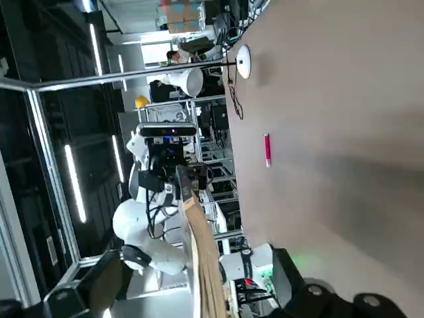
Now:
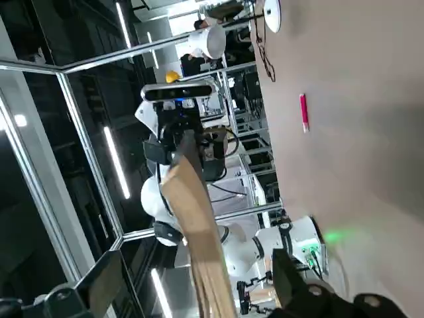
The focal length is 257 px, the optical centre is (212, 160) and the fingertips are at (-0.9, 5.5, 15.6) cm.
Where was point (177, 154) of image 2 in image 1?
[185, 187]
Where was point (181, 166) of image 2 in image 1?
[194, 198]
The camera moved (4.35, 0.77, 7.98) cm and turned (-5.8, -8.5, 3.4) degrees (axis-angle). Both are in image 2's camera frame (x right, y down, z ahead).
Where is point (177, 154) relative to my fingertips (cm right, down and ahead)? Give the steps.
In image 1: (185, 187)
Lens distortion: small
Without the rotation = (185, 187) rotated by (5.8, 8.5, -3.4) degrees = (224, 161)
Shift in x = 224 - 177 = 47 px
Pixels from centre = 224 - 212 = 12 px
Depth = (focal length * move right - pixels from centre * move ahead) / shift = (257 * 4.35 - 12 * 7.98) / 47 = (1117.95 - 95.76) / 47 = 1022.19 / 47 = 21.7 cm
Right of the camera = (x - centre x) * depth / focal length = (177 - 212) * 21.7 / 257 = -3.0 cm
Down from the camera = (y - centre y) * depth / focal length = (154 - 160) * 21.7 / 257 = -0.5 cm
From the fingertips = (right, down, depth) - fingertips = (-3.0, -0.5, 21.7) - (-0.9, 5.5, 15.6) = (-2.1, -6.0, 6.1) cm
Between the fingers? no
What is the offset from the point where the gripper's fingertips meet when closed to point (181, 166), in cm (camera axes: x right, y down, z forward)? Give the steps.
In image 1: (194, 198)
Lens distortion: small
Without the rotation = (194, 198) rotated by (5.8, 8.5, -3.4) degrees = (234, 172)
Shift in x = 234 - 181 = 53 px
Pixels from centre = 234 - 212 = 22 px
Depth = (focal length * move right - pixels from centre * move ahead) / shift = (257 * 4.35 - 22 * 7.98) / 53 = (1117.95 - 175.56) / 53 = 942.39 / 53 = 17.8 cm
Right of the camera = (x - centre x) * depth / focal length = (181 - 212) * 17.8 / 257 = -2.1 cm
Down from the camera = (y - centre y) * depth / focal length = (166 - 160) * 17.8 / 257 = 0.4 cm
From the fingertips = (right, down, depth) - fingertips = (-2.1, 0.4, 17.8) - (-0.9, 5.5, 15.6) = (-1.2, -5.1, 2.2) cm
Between the fingers? no
